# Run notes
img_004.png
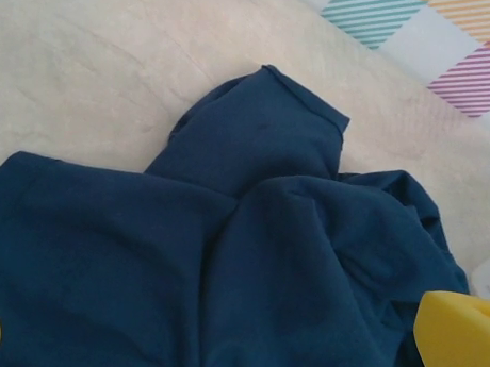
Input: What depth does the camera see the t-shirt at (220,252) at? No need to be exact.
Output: ~10 in.
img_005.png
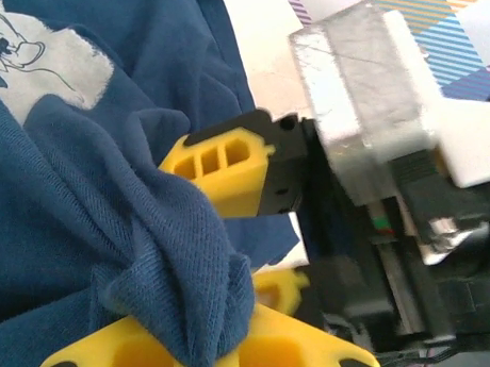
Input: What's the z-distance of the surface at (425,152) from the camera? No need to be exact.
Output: ~4 in.
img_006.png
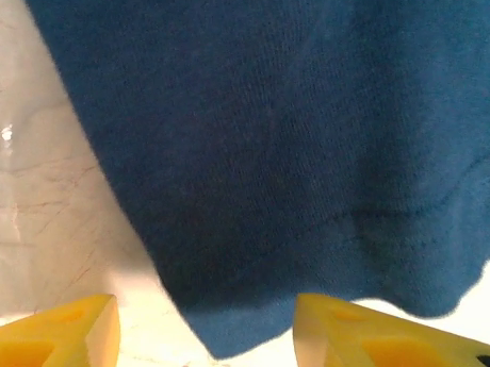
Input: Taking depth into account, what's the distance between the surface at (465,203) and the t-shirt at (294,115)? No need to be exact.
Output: ~2 in.
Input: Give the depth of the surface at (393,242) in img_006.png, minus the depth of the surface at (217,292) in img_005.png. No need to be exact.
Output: 1 in.
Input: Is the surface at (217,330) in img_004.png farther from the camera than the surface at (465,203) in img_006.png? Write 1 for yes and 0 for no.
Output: 1
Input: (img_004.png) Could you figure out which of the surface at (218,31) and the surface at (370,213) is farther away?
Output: The surface at (218,31).
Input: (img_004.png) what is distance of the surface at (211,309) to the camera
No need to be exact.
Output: ~9 in.
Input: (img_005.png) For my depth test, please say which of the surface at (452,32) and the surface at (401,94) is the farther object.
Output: The surface at (452,32).
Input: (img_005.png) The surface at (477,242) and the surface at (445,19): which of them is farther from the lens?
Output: The surface at (445,19).
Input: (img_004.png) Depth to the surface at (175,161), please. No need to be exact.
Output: ~11 in.
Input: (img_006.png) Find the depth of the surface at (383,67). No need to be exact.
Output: ~3 in.
